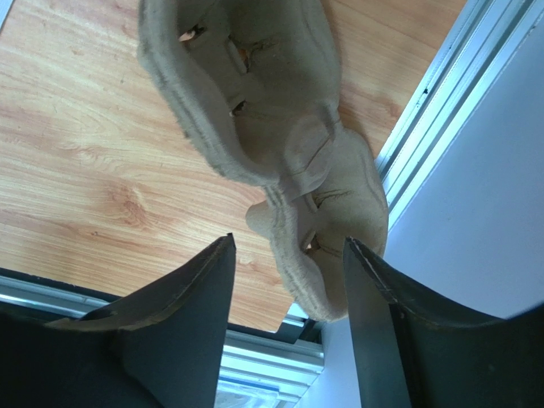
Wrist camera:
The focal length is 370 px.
Find the distance between point (52, 43) and the camera.
[A] 85.1 cm [B] 43.4 cm [C] 22.2 cm
=> C
Estimate the camera's range to the pulp tray seen at (246, 102).
[A] 10.5 cm [B] 83.8 cm [C] 42.0 cm [D] 21.0 cm
=> D
Point (63, 186): how much farther than point (267, 154)?
[A] 4.6 cm [B] 6.9 cm [C] 10.2 cm
=> C
